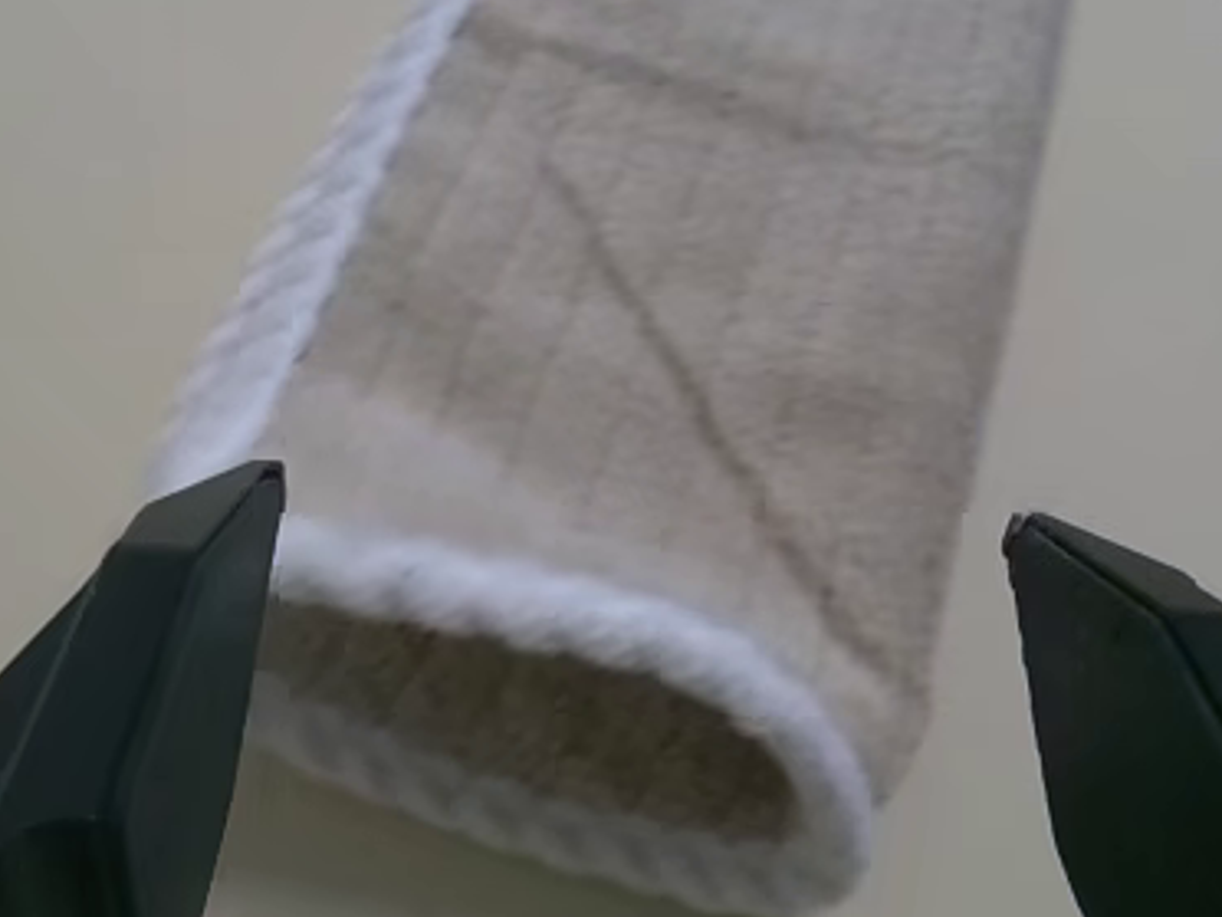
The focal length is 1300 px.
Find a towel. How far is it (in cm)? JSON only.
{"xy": [612, 336], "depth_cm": 20.5}
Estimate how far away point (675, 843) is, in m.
0.169
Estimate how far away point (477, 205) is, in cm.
21.6
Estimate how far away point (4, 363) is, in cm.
22.1
